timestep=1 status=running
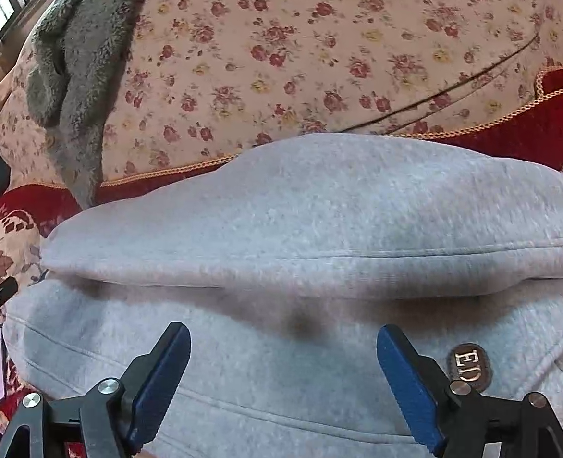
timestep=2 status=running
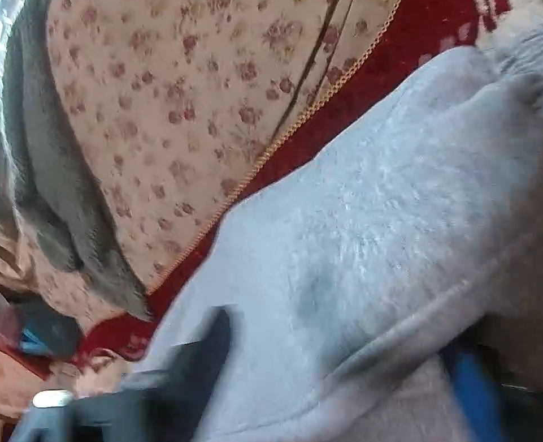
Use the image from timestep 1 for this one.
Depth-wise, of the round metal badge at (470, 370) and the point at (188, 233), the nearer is the round metal badge at (470, 370).
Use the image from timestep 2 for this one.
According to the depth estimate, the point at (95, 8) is 44.0 centimetres from the camera.
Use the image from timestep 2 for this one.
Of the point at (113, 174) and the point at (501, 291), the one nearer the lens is the point at (501, 291).
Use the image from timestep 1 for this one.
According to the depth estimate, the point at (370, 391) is 15.1 centimetres from the camera.
